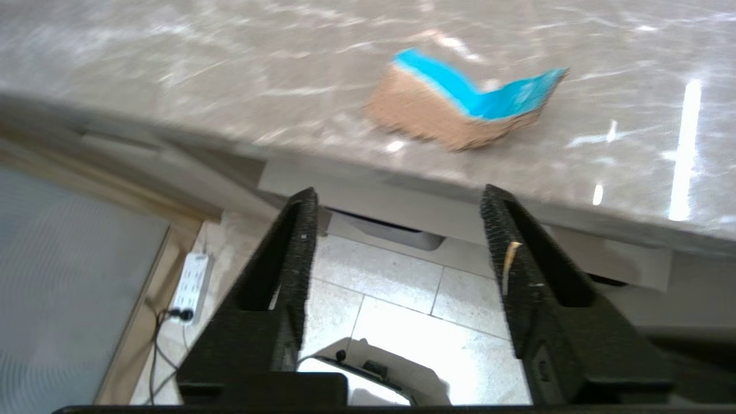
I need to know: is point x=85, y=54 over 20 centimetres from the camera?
yes
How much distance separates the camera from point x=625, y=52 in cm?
Its depth is about 22.6 centimetres.
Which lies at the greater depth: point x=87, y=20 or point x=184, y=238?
Point x=184, y=238, it's more distant.
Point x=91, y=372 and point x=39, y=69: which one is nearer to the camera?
point x=39, y=69
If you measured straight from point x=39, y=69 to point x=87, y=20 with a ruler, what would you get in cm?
Best guess: 6.9 centimetres.
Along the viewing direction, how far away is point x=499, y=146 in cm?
About 22.9 centimetres from the camera.
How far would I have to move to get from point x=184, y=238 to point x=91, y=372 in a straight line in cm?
That's roughly 45.4 centimetres.
